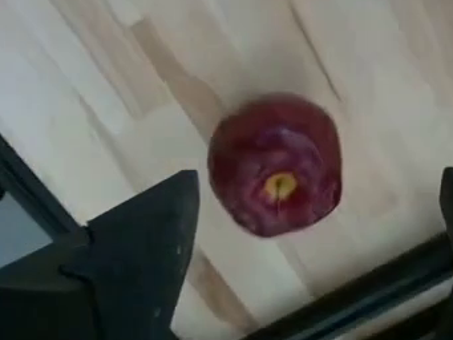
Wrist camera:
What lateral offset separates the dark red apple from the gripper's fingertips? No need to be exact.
2 cm left to line up with the dark red apple.
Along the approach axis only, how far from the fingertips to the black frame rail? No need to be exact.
Estimated 14 cm.
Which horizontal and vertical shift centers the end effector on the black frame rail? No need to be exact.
Translate 8 cm right and 14 cm down.
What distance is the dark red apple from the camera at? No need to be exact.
It's roughly 19 cm from the lens.
